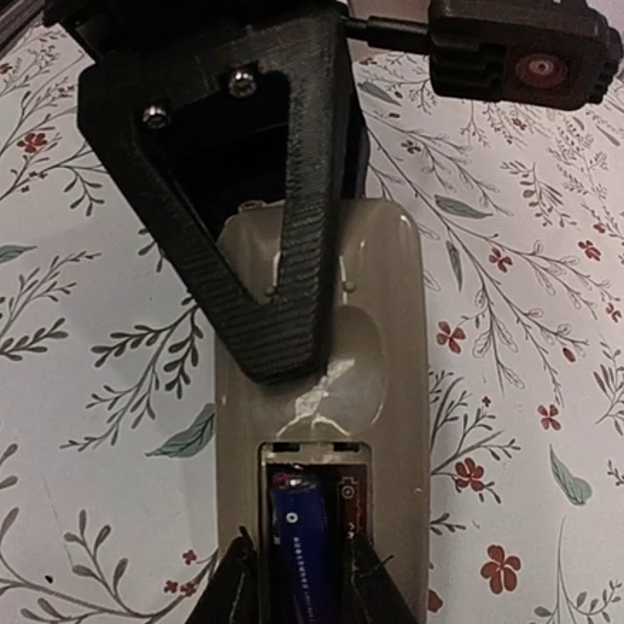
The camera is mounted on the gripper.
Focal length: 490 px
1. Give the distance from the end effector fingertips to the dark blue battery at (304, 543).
Approx. 1.1 cm.
